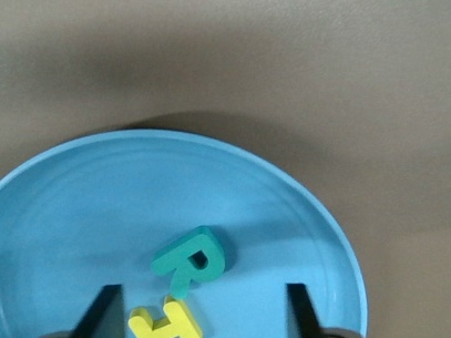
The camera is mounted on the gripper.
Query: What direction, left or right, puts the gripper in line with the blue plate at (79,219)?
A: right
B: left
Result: B
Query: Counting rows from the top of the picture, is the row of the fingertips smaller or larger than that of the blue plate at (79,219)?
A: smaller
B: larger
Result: B
